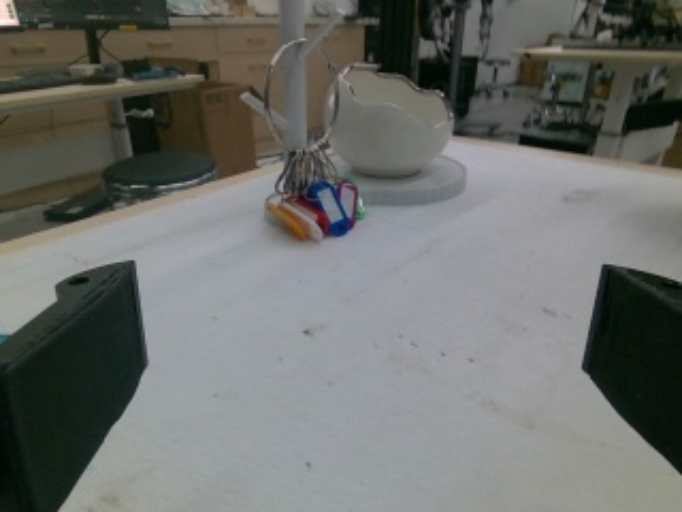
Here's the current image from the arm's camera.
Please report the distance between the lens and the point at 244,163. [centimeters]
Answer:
Looks like 222.4 cm.
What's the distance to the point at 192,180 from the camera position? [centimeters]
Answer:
About 117.7 cm from the camera.
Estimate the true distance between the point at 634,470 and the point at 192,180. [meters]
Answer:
About 1.149 m apart.
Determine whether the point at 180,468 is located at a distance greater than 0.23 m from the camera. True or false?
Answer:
False
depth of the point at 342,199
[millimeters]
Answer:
I'd estimate 388 mm.
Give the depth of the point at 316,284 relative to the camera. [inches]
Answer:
The point at 316,284 sits about 12.0 in away.
